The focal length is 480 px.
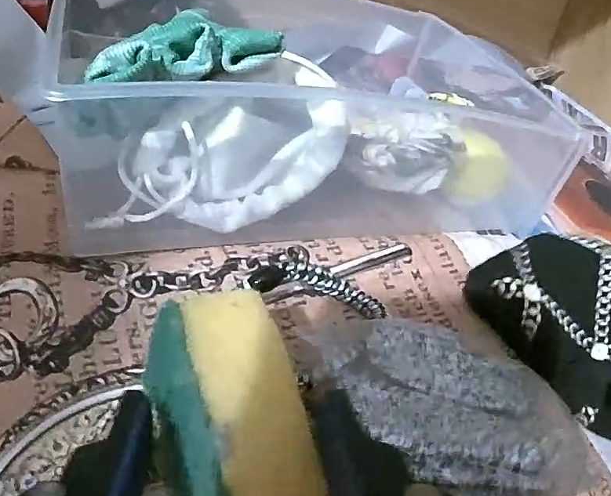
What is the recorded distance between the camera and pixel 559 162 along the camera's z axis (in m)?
0.232

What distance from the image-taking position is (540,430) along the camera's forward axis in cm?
12.2

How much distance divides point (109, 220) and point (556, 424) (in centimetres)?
16.3

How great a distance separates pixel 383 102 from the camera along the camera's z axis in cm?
16.4

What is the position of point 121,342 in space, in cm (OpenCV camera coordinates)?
(-6.0, 3.1, 14.9)

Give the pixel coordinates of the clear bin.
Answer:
(315,153)

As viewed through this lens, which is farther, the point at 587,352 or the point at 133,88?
the point at 587,352

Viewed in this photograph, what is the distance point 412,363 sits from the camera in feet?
0.461

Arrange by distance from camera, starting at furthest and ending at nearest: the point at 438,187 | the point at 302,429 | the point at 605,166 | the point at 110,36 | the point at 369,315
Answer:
1. the point at 605,166
2. the point at 110,36
3. the point at 438,187
4. the point at 369,315
5. the point at 302,429

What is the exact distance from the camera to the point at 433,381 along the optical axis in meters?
0.138

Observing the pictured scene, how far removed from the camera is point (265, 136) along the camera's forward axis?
0.158m

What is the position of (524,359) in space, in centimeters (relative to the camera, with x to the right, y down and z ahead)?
(8.9, 4.3, 17.7)

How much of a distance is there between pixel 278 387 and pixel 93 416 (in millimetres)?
60

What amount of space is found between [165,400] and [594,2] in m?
0.573

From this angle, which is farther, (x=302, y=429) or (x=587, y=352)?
(x=587, y=352)

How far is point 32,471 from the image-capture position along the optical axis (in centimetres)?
10.5

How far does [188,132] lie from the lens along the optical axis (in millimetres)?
145

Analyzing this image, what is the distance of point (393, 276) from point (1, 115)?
18.5 centimetres
